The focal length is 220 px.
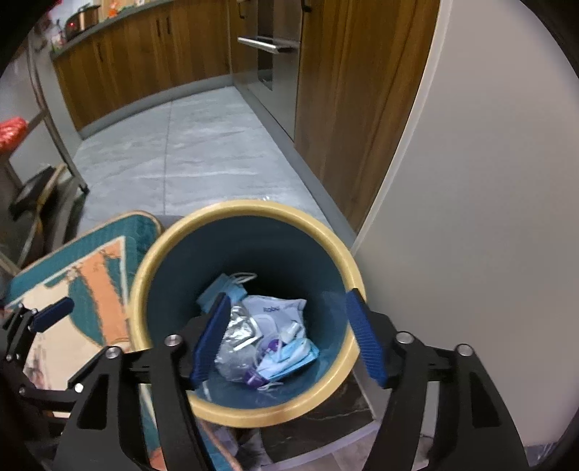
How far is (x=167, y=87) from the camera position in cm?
104.5

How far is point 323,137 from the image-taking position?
1.512 ft

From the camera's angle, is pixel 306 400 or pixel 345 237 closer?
pixel 306 400

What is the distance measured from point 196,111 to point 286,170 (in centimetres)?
75.8

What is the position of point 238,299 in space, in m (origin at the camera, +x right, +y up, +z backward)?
(-0.085, -0.098, -0.351)

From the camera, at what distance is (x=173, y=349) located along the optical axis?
64 millimetres

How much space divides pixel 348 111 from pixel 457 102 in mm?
297

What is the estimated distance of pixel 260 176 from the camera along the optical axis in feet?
2.295

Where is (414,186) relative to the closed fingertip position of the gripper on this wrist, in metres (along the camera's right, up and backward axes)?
(0.094, 0.077, -0.020)

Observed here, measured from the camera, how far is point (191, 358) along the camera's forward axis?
0.211ft

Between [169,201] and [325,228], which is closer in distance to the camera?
[325,228]

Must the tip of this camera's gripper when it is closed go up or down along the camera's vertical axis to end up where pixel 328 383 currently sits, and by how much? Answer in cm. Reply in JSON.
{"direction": "down", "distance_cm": 9.3}

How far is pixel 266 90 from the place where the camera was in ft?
2.250

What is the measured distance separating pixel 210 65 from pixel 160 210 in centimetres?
114.8

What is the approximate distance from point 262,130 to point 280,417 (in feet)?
3.139

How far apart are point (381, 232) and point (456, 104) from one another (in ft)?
0.474

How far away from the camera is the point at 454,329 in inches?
5.46

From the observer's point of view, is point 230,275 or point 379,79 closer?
point 379,79

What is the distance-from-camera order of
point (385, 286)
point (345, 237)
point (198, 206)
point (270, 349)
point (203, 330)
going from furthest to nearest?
point (198, 206) → point (345, 237) → point (270, 349) → point (385, 286) → point (203, 330)

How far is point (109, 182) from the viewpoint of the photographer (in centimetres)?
69.0

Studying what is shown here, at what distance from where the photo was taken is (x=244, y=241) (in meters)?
0.318

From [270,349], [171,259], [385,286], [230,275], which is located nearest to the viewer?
[385,286]

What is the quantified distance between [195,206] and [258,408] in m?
0.584

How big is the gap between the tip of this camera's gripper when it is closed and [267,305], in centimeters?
23.1

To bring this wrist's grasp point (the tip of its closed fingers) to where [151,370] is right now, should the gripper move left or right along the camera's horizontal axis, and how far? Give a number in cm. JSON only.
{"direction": "left", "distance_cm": 4.6}

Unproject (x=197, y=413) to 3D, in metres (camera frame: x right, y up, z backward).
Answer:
(-0.084, -0.157, -0.143)

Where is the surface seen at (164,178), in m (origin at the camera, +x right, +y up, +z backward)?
(-0.452, 0.221, -0.692)
